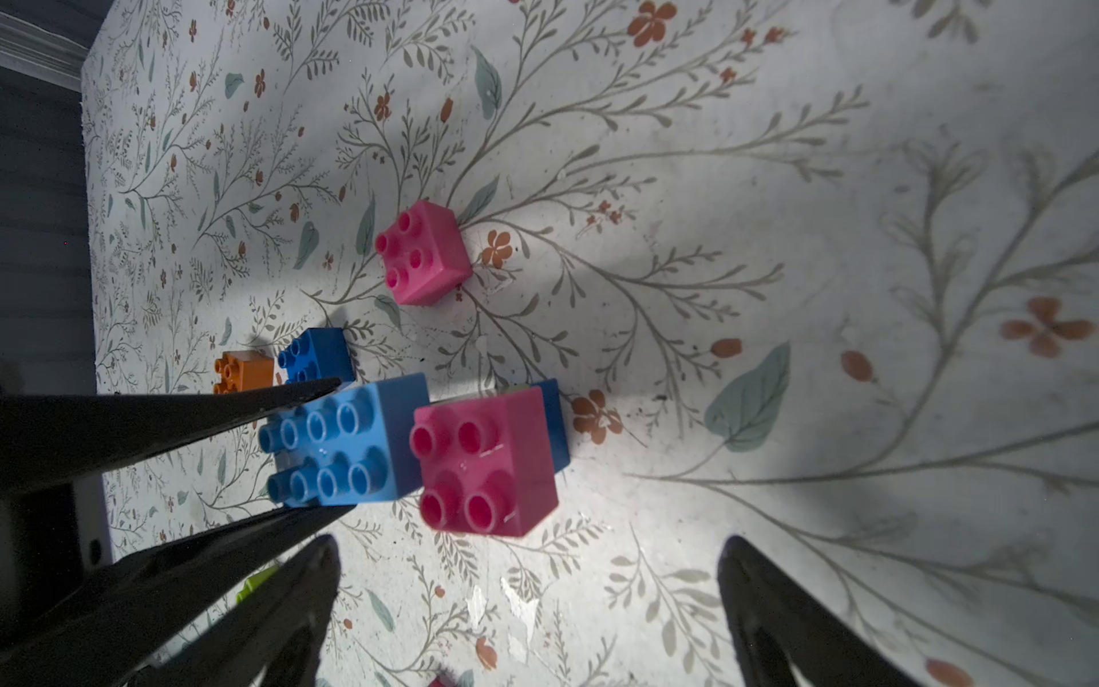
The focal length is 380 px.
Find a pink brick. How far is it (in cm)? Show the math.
Pixel: (421, 249)
Edges: (384, 266), (461, 240)
Size in the image = √((461 − 384)² + (266 − 240)²) = 81 px
Actual size ≈ 3.6 cm
Depth = focal length × actual size / size in the image = 380 × 3.6 / 81 = 16.9 cm
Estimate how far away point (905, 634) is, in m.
0.097
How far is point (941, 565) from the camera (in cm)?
9.4
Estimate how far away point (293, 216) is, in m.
0.249
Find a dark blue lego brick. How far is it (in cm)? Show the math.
Pixel: (315, 356)
Edges: (278, 354), (348, 354)
Size in the image = 348 − 278 = 70 px
Actual size ≈ 3.7 cm
Depth = focal length × actual size / size in the image = 380 × 3.7 / 70 = 20.1 cm
